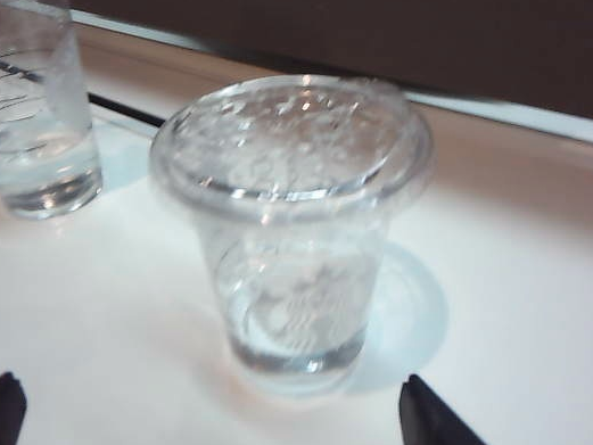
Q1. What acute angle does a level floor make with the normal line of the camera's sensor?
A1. 39°

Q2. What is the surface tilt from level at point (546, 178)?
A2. 0°

